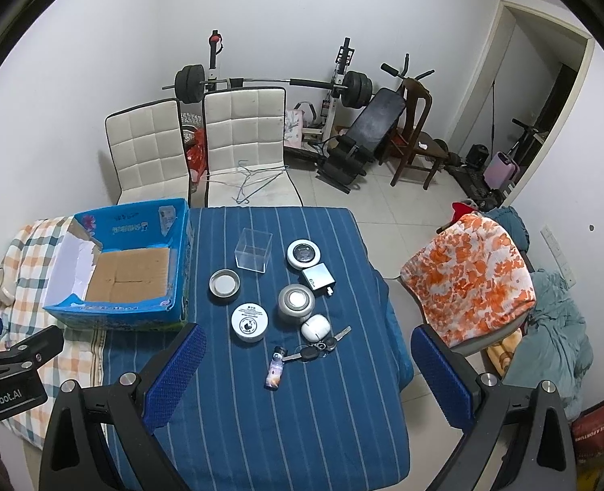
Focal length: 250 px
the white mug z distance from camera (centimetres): White mug not visible
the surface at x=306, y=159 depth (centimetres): 195.1
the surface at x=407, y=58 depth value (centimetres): 156.3
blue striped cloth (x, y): x=269, y=416
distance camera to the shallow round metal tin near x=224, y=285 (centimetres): 48.6
